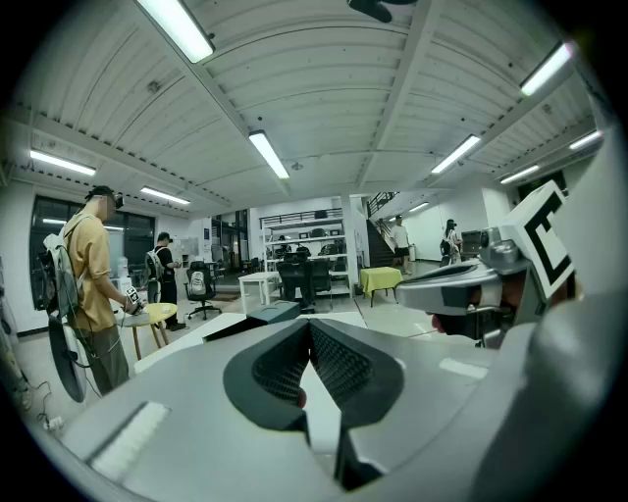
What's the 3D distance the box located at (x=266, y=317) to the spot at pixel (x=310, y=376)? Tell me briefly.
Approximately 33 cm.
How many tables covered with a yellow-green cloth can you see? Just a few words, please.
Just one table
Can you see whether the spot at pixel (x=296, y=266) or the box located at (x=266, y=317) is farther from the camera? Answer in a sentence.
The spot at pixel (x=296, y=266) is the more distant one.
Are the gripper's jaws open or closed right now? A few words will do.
Closed at the tips
I'd like the distance from the camera to the spot at pixel (x=391, y=328). Tell me briefly.
178 cm or so.
From where this photo was taken, how far away is the spot at pixel (x=312, y=149)? Answer in a sentence.
Its depth is about 231 cm.
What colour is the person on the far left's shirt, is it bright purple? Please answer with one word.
Yellow
